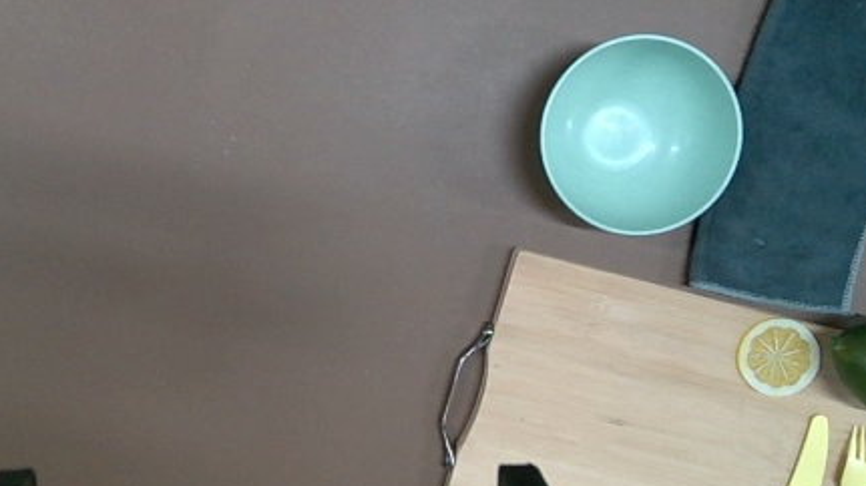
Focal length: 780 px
From the image, the width of the lemon slice is estimated at 5.8 cm.
From the lens, the lemon slice is about 56.3 cm away.
